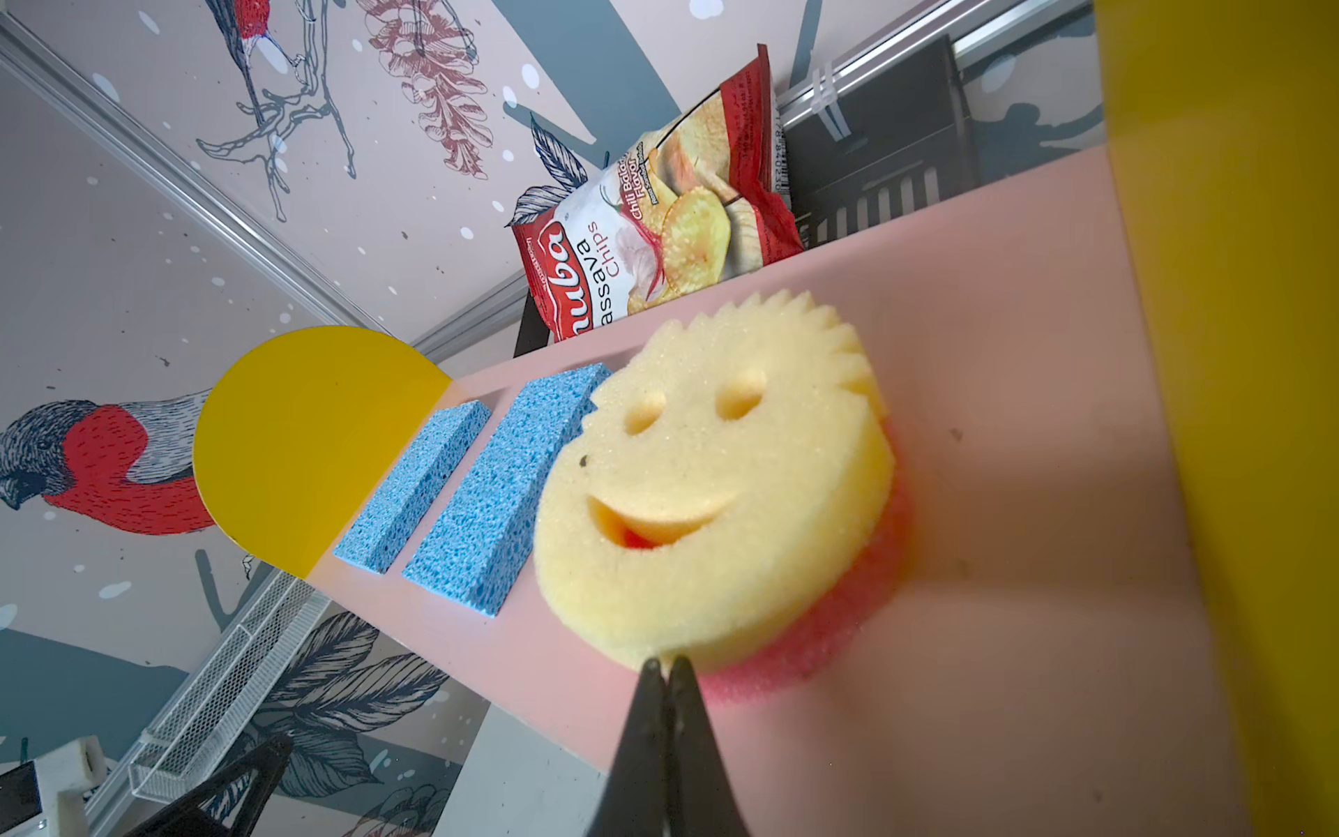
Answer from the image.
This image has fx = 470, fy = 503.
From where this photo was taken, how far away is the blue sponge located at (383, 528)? Looks like 296 mm.
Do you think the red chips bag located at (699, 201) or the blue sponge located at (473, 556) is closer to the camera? Closer: the blue sponge
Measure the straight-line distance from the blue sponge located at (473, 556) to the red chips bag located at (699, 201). That's roughly 239 mm.
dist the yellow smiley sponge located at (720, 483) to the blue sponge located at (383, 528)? About 272 mm, straight-line.
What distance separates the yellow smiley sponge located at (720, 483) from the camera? It's about 110 mm away.
